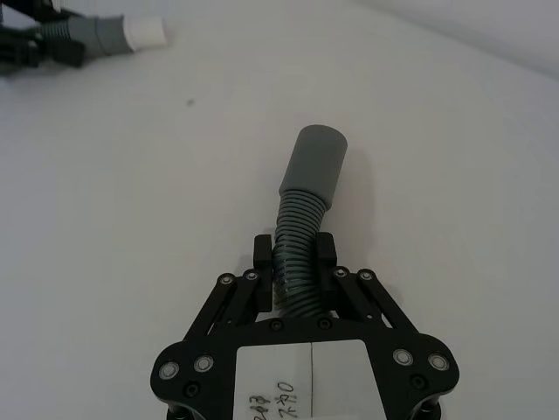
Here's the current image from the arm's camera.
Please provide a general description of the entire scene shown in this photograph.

A black mechanical gripper at the bottom of the view holds a grey, ribbed, flexible hose with a smooth cylindrical end. The background is a plain, pale surface. In the upper left corner, another black device appears with a similar grey ribbed piece that has a white end.

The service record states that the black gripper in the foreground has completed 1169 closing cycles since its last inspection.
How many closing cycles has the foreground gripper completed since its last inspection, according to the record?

1169 cycles

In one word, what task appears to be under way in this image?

Assembly

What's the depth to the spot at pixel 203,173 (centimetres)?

About 19.8 cm

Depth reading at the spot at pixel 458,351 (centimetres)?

About 14.9 cm

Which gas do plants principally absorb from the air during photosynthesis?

Carbon dioxide

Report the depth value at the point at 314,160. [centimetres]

About 18.1 cm

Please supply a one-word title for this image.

Gripping

